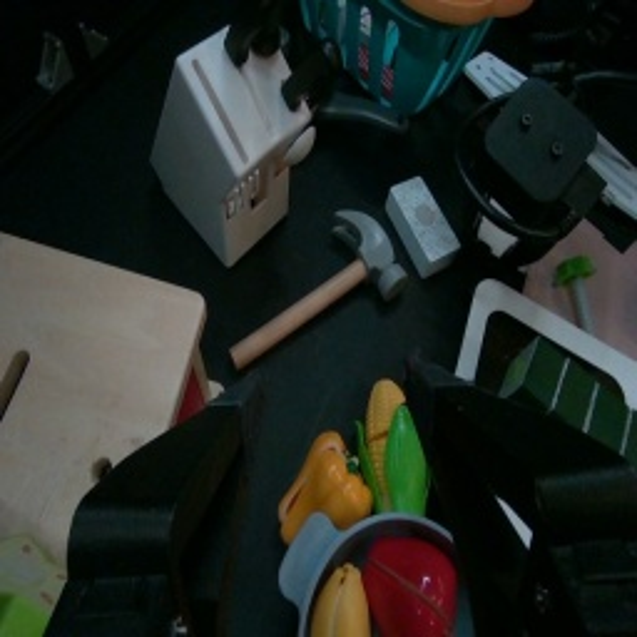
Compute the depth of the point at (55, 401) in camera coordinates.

Its depth is about 0.170 metres.

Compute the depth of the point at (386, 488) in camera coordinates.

Its depth is about 0.224 metres.

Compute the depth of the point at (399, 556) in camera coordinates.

Its depth is about 0.198 metres.

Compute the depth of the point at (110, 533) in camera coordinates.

Its depth is about 0.070 metres.

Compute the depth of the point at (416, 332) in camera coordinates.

Its depth is about 0.309 metres.

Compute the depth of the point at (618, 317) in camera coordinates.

Its depth is about 0.346 metres.

